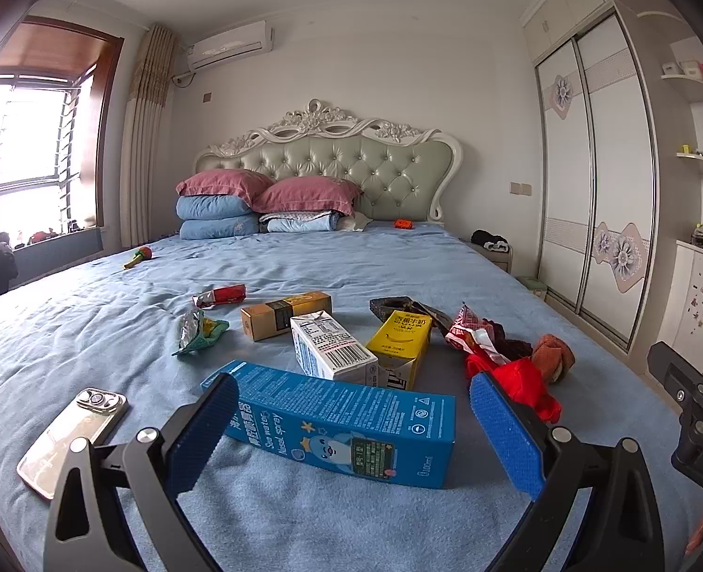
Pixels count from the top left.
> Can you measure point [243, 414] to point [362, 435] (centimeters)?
8.7
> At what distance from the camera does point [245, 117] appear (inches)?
77.3
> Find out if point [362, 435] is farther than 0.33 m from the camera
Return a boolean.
false
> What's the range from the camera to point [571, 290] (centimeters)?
153.7
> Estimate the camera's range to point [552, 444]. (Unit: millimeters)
58
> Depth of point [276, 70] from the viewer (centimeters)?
183.2
